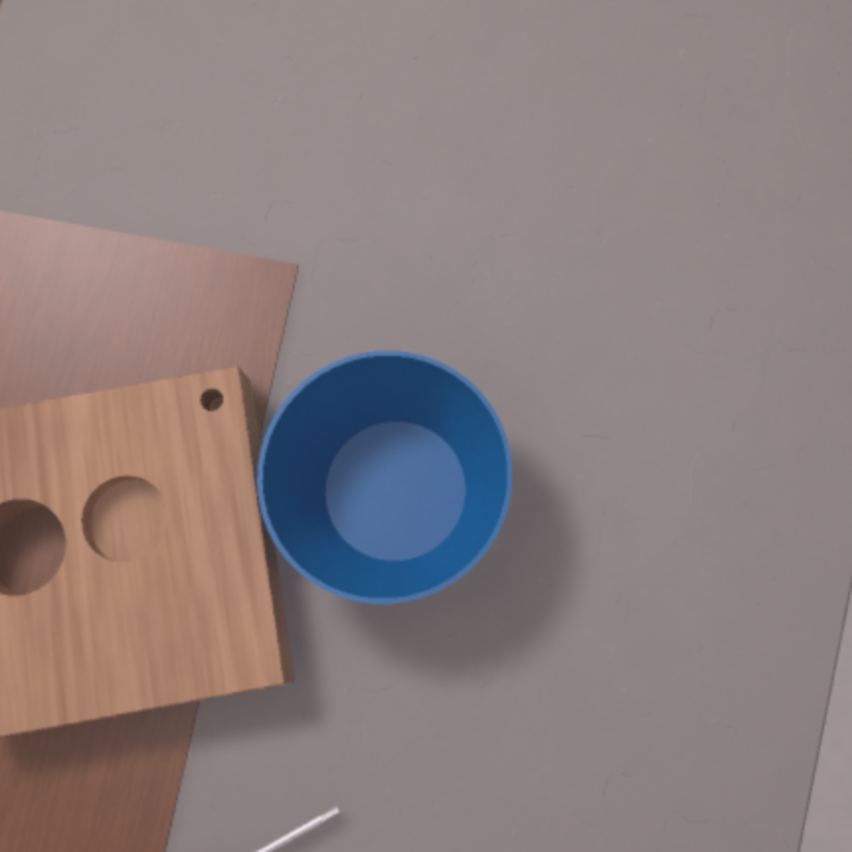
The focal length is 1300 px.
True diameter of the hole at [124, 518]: 5 centimeters
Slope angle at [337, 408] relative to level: 67 deg
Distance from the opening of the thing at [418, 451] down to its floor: 6 centimeters
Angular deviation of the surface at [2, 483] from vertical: 90 deg
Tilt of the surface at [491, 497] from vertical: 20 deg
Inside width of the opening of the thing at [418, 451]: 13 centimeters
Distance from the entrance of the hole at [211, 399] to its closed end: 2 centimeters
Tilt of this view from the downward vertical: 11 deg
